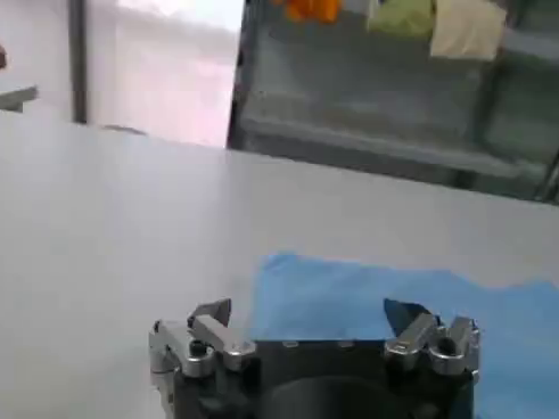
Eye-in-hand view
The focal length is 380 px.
Ranking the spot near x=469, y=302 and the surface at x=173, y=279 by distance from the camera, which comes out farther? The spot near x=469, y=302.
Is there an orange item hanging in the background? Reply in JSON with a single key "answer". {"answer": "yes"}
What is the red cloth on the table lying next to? The cloth on the table is light blue, not red, and it lies just beyond the gripper.
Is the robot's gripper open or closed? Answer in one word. Open
